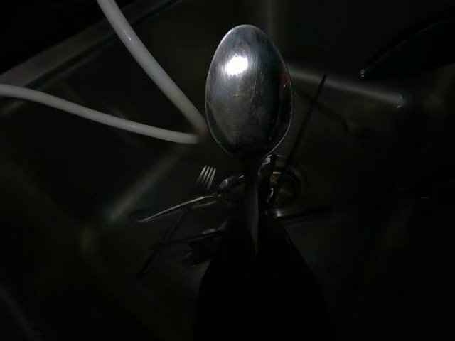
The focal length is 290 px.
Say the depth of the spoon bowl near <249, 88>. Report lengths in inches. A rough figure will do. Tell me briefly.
The camera is separated from the spoon bowl near <249, 88> by 5in.

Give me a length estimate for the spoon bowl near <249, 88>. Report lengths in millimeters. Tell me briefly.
The real-world length of the spoon bowl near <249, 88> comes to approximately 54mm.

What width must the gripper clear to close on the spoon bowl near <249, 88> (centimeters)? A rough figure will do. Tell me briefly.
Measured across, the spoon bowl near <249, 88> comes to 4cm.

